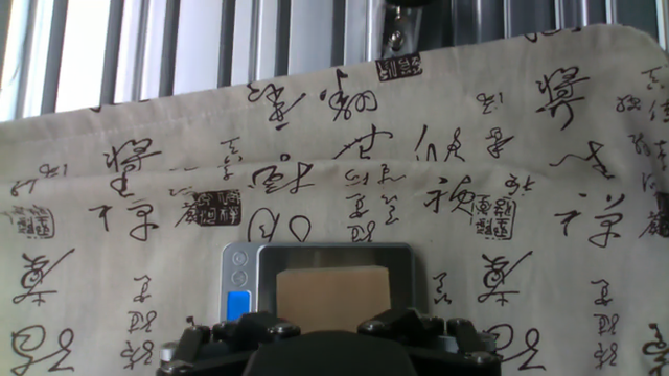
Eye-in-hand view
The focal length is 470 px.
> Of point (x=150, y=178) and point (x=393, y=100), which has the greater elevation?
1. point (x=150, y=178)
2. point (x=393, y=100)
1.
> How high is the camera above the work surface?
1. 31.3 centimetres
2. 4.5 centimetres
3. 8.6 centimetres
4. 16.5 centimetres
1.
